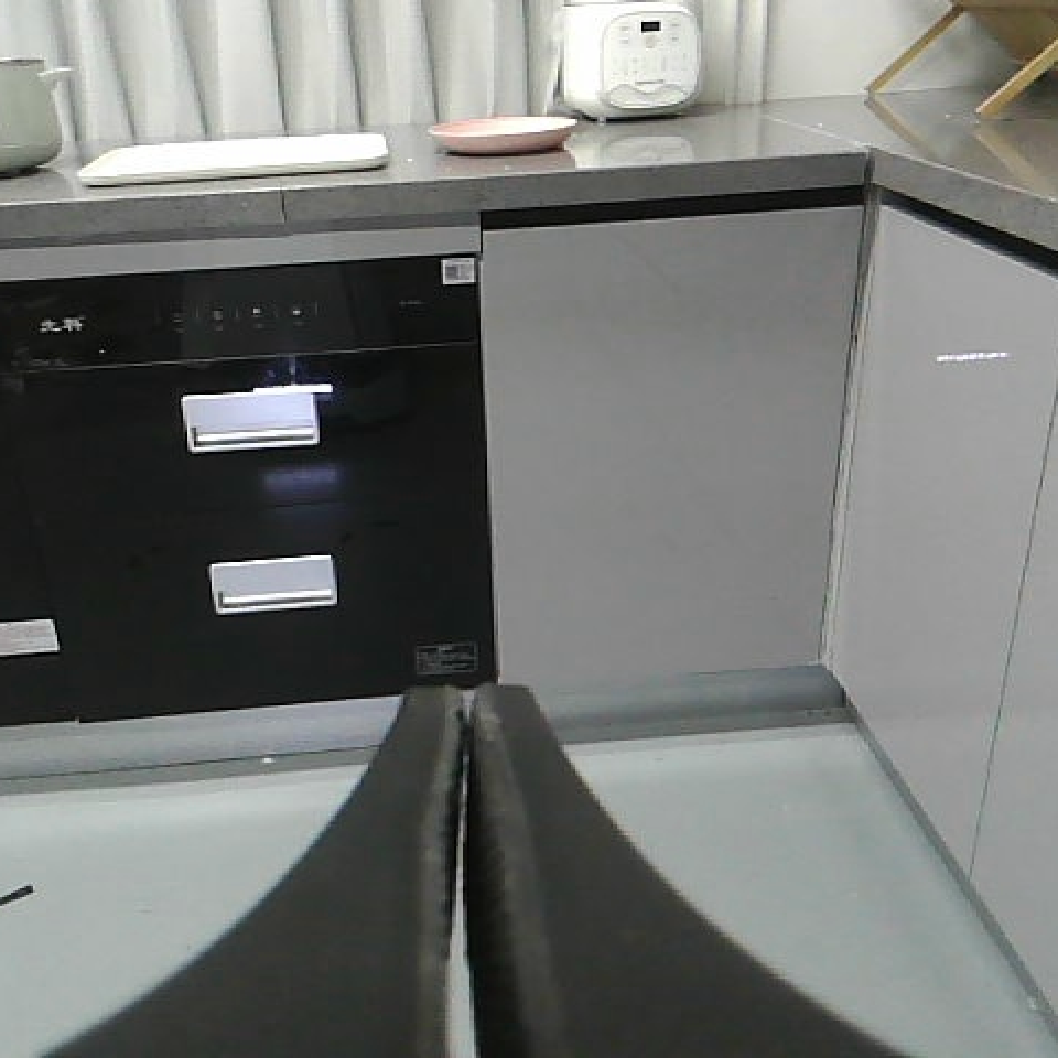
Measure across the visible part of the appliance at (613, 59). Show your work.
Real size ≈ 20.5 cm
Edges: (563, 59), (699, 59)
Apparent size = 699 - 563 = 136 px
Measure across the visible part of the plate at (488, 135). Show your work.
Real size ≈ 17.2 cm
Edges: (433, 135), (567, 135)
Apparent size = 567 - 433 = 134 px
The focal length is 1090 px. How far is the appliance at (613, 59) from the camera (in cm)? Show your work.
Depth = focal length × real size / apparent size = 1090 × 20.5 / 136 = 164.3 cm
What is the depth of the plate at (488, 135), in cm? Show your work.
Depth = focal length × real size / apparent size = 1090 × 17.2 / 134 = 139.9 cm
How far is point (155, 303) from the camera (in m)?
1.294
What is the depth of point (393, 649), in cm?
151.6
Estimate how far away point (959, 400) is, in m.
1.110
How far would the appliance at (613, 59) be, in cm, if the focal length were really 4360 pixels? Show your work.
Depth = focal length × real size / apparent size = 4360 × 20.5 / 136 = 657.2 cm
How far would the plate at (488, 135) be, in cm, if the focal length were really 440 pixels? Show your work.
Depth = focal length × real size / apparent size = 440 × 17.2 / 134 = 56.5 cm
